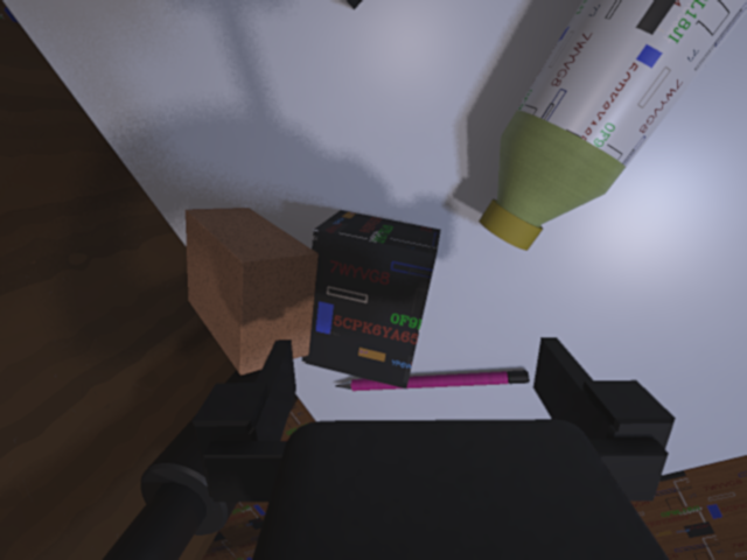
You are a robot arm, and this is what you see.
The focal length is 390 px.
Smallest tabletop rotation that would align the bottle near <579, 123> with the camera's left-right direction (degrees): 63°
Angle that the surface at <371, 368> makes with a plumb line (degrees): 90°
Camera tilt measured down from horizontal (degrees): 66°
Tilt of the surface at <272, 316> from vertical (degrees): 40°
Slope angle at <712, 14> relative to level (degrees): 24°
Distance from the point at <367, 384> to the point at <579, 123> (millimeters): 209 mm
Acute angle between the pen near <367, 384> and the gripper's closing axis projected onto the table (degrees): 11°
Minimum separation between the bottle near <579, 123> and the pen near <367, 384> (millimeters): 95 mm
